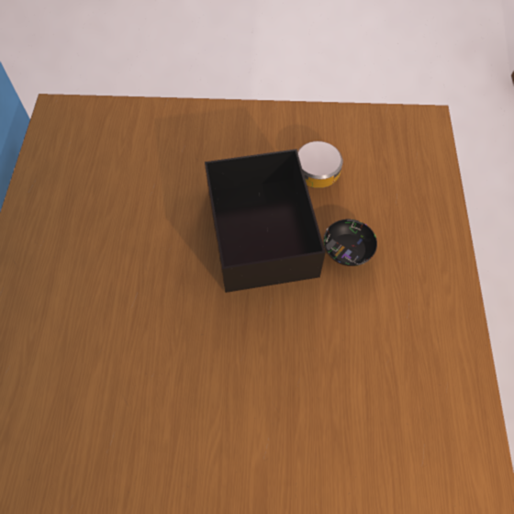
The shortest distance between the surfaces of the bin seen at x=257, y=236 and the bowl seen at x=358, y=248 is 1.5 cm.
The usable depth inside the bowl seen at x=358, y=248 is 2.2 cm.
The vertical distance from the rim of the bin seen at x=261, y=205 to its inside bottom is 7.8 cm.
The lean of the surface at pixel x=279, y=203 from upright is 90°.
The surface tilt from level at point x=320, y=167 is 0°.
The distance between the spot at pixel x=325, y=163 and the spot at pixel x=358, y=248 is 16.4 cm.
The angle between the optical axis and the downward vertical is 29°.
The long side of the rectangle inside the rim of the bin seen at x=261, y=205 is 19.7 cm.
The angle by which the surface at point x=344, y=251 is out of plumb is 90°.
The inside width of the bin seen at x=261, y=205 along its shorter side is 15.0 cm.
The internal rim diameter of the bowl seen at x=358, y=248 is 8.6 cm.
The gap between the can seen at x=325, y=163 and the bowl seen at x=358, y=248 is 8.6 cm.
